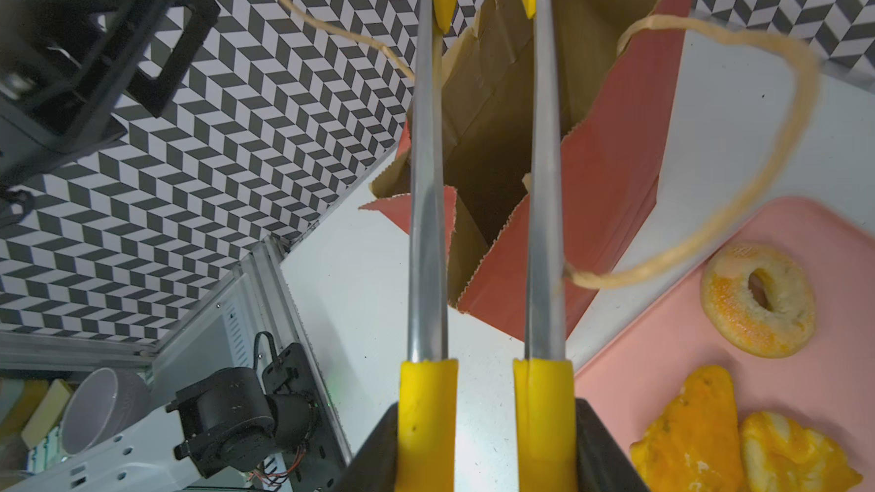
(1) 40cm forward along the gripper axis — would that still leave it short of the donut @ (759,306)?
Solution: nope
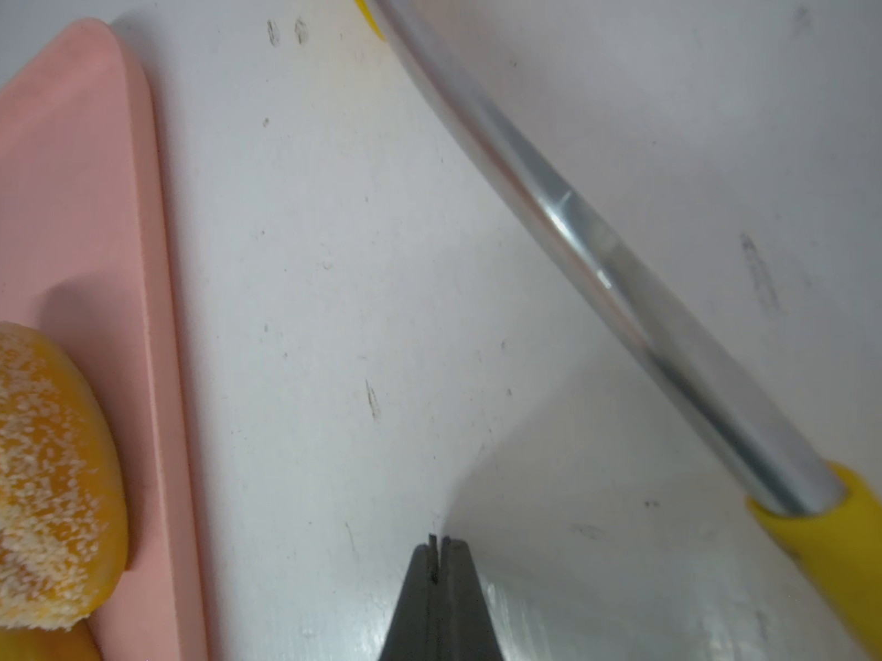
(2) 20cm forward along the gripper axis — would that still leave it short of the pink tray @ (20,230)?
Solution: nope
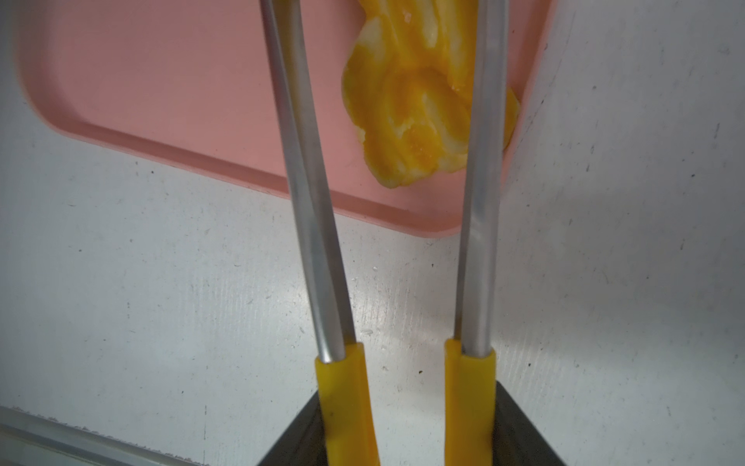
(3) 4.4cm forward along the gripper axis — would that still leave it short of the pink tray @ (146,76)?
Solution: yep
